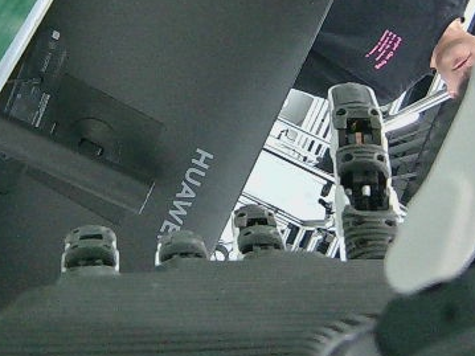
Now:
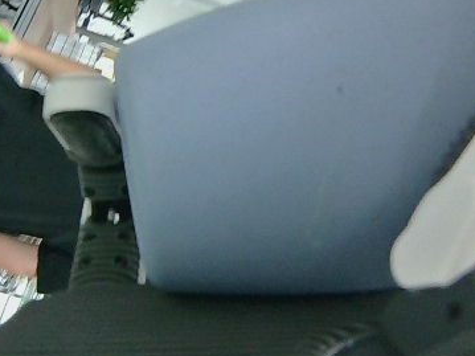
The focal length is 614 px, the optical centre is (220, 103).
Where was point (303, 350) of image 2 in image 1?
on the gripper
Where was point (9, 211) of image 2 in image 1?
out of view
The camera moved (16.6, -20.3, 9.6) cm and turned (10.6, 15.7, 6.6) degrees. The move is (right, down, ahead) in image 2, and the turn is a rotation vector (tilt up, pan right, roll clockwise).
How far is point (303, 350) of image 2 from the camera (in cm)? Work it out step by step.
In image 1: it moves with the camera, so can't triangulate
Estimated depth: about 7.8 cm
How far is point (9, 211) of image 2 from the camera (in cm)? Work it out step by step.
In image 1: out of view, so can't triangulate
Estimated depth: about 137.7 cm
